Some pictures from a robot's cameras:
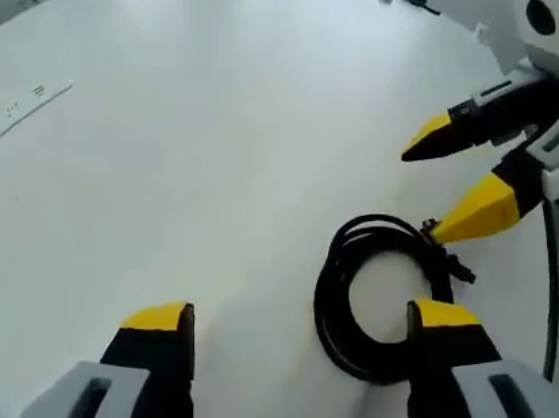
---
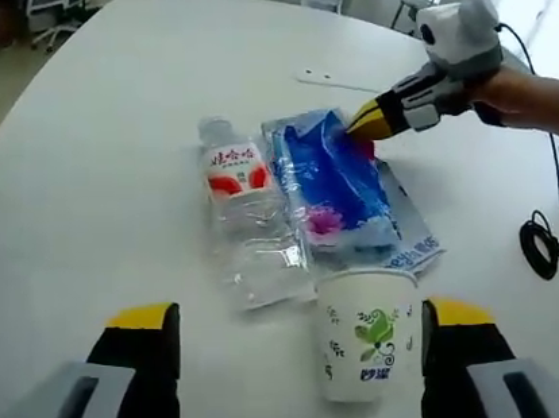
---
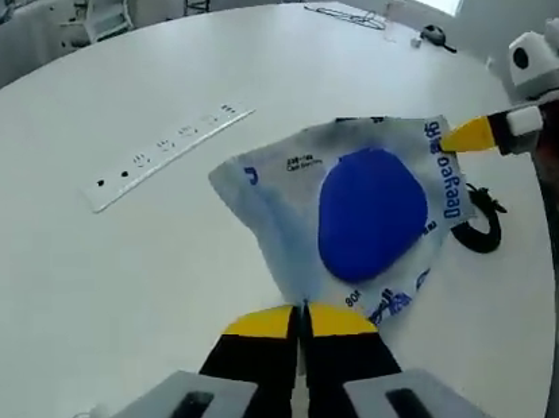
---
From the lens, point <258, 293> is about 25 cm away.
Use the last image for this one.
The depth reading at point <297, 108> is 46 cm.
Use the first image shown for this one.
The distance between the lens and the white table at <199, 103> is 25 cm.
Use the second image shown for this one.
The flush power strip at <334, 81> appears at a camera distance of 45 cm.
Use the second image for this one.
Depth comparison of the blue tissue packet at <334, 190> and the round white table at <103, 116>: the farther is the round white table.
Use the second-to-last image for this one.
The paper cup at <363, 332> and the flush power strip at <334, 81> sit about 42 cm from each other.
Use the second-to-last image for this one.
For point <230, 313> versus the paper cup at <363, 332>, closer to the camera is the paper cup at <363, 332>.
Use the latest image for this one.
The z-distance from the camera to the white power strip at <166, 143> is 36 cm.
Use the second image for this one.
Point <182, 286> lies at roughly 20 cm from the camera.
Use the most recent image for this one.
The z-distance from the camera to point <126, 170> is 32 cm.
